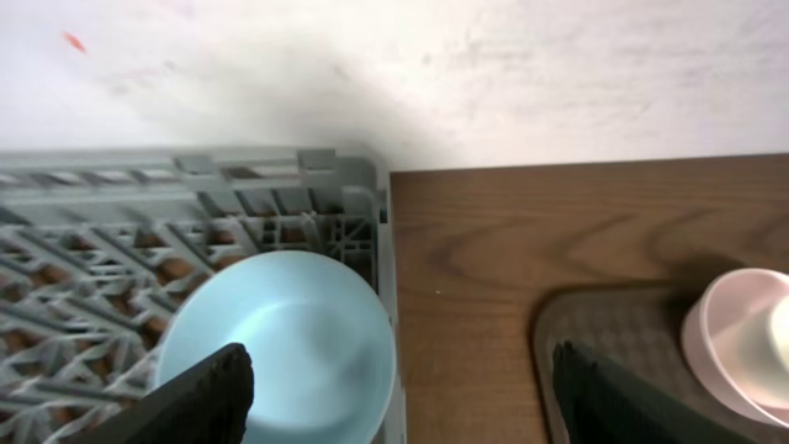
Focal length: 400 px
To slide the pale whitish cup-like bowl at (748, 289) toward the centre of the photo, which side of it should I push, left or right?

right

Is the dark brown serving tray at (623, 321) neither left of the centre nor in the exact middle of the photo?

yes

